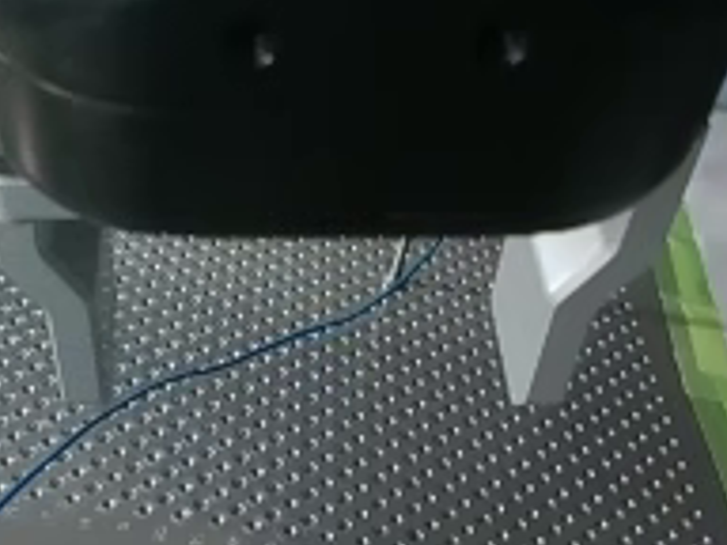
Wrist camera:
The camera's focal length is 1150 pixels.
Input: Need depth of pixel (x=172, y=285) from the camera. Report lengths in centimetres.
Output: Around 76.9 cm
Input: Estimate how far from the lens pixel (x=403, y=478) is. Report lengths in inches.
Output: Around 26.4 in
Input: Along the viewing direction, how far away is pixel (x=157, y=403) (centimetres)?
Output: Around 67.3 cm
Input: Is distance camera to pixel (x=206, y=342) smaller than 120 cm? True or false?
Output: True
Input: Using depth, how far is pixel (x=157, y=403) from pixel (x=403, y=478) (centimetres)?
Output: Around 15.1 cm
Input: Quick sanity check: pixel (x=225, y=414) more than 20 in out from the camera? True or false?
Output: True
